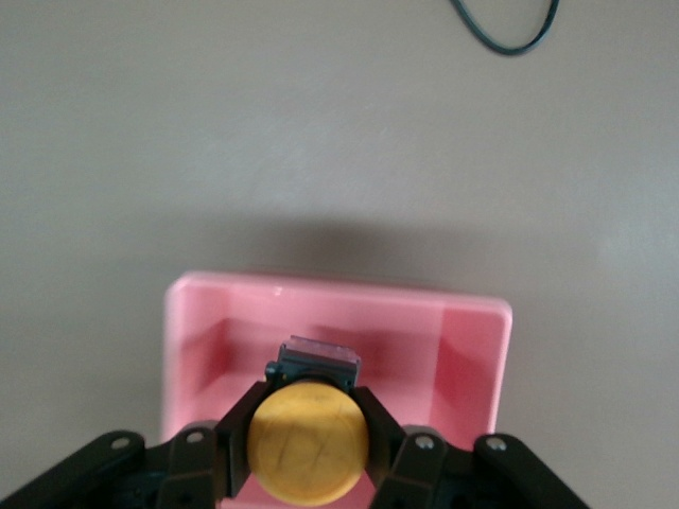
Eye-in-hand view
Prompt: Locate a yellow cap and estimate the distance from the camera (metres).
Response: [308, 443], 0.12 m

Prompt: How far from the camera would you say the pink bin at [467, 350] is? (in metres)
Response: Depth: 0.22 m.

Prompt: How far from the camera would you say pixel [587, 34] is? (in metres)
Response: Depth: 0.24 m.

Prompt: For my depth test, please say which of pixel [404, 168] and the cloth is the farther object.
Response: I can't find the cloth in this picture.

Prompt: Estimate the depth separation of pixel [605, 400] relative to pixel [185, 291]. (in metres)
Response: I'd say 0.09 m.

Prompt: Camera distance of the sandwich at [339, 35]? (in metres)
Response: This photo doesn't show any sandwich.

